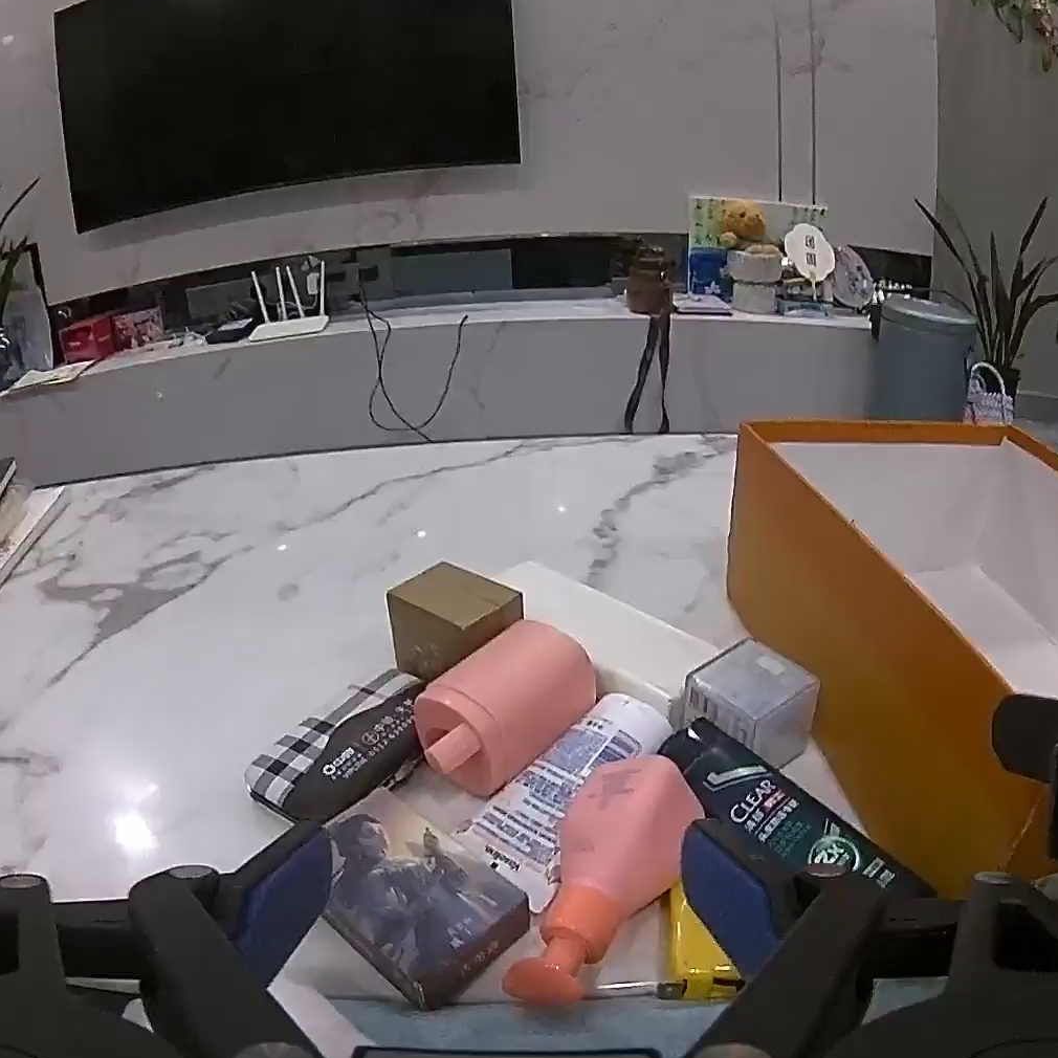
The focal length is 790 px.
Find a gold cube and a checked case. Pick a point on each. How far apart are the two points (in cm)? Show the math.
Gold cube: pixel (456, 616), depth ~ 38.0 cm
Checked case: pixel (335, 752), depth ~ 35.6 cm
Gap in the image plane ~ 8.4 cm
Depth gap = 38.0 - 35.6 = 2.4 cm
Straight-line distance = sqrt(gap in the image plane**2 + depth gap**2) = sqrt(8.4**2 + 2.4**2) = 8.7 cm
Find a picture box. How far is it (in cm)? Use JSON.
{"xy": [424, 894], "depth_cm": 28.5}
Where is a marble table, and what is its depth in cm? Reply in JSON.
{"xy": [210, 579], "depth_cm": 54.9}
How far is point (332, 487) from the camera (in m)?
0.675
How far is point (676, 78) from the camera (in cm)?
155.7
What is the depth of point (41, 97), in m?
1.466
